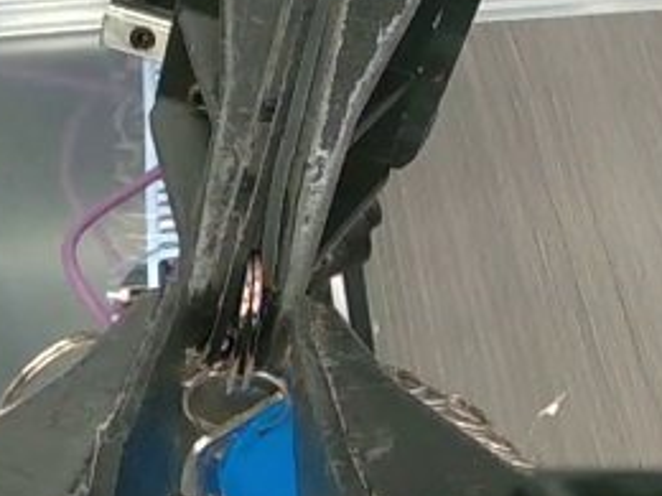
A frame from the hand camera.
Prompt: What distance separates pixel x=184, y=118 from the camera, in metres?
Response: 0.207 metres

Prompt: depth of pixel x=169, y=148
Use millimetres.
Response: 202 millimetres

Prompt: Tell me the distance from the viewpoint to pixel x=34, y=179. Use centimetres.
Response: 68.5 centimetres

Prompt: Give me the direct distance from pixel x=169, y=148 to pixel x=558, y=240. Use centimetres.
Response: 50.9 centimetres

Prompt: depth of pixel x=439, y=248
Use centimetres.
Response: 67.0 centimetres

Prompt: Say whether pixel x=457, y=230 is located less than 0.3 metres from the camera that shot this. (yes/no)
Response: no

